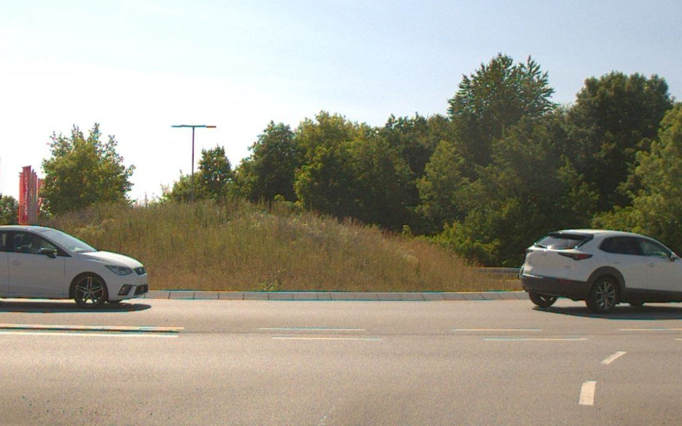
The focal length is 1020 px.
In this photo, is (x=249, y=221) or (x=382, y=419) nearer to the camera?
(x=382, y=419)

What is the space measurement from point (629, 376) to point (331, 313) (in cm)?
772

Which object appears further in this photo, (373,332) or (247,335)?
(373,332)

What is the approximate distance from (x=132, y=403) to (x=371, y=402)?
6.46ft

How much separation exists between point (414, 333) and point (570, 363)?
339 centimetres

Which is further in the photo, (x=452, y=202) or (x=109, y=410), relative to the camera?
(x=452, y=202)

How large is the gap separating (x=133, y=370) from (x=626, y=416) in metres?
4.69

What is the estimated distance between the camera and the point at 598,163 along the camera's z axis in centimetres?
6912

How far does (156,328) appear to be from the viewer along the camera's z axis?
45.7 feet

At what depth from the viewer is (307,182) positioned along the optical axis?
7257 centimetres

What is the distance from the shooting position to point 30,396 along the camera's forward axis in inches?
330

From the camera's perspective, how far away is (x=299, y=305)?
758 inches

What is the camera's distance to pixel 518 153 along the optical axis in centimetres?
5874

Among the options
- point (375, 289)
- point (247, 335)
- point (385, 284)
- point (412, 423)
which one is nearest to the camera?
point (412, 423)

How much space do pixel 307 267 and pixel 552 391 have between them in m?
18.0

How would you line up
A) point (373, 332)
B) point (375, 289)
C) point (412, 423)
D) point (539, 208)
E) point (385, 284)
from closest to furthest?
point (412, 423)
point (373, 332)
point (375, 289)
point (385, 284)
point (539, 208)

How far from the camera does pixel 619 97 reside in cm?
7243

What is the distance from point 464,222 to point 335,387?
53.1 meters

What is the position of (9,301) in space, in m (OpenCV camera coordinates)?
(-6.35, 1.63, 19.08)

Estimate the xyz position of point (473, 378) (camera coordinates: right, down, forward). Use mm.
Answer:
(1293, 1551, 10129)

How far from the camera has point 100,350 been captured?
11.6 m

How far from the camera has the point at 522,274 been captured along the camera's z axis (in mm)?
20055

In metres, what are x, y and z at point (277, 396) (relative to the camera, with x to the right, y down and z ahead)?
(-0.54, 1.50, 8.68)
